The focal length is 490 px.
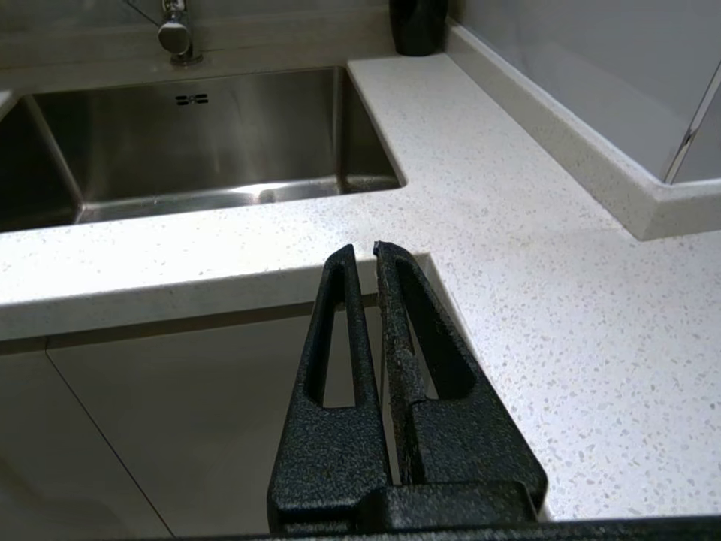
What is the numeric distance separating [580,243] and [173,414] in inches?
17.19

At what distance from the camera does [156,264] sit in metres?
0.398

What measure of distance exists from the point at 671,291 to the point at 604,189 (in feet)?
0.390

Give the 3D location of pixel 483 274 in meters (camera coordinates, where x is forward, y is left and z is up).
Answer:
(0.389, -0.097, -0.004)

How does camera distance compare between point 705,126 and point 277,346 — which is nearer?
point 705,126

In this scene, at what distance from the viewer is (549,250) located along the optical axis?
41.0 cm

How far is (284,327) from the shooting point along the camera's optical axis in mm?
457

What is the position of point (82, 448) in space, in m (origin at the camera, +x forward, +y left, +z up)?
(0.527, 0.314, -0.201)

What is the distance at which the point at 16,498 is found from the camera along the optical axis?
57.4cm

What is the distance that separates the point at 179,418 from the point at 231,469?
0.429ft

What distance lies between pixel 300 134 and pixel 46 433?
575 millimetres

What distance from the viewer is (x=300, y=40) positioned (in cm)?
80.6

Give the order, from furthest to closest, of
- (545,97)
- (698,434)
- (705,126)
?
(545,97)
(705,126)
(698,434)

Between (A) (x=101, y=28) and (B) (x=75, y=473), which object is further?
(A) (x=101, y=28)

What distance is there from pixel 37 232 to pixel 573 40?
0.544 metres

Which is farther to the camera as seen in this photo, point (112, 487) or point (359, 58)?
point (359, 58)

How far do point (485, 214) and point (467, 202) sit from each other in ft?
0.078

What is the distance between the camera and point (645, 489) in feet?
0.868

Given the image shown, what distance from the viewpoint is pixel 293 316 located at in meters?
0.448

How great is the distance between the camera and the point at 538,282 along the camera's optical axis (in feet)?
1.250

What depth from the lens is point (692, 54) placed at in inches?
14.21

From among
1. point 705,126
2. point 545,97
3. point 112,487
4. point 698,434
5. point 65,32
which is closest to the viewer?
point 698,434

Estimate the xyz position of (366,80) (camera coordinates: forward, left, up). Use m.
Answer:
(0.693, -0.007, 0.270)
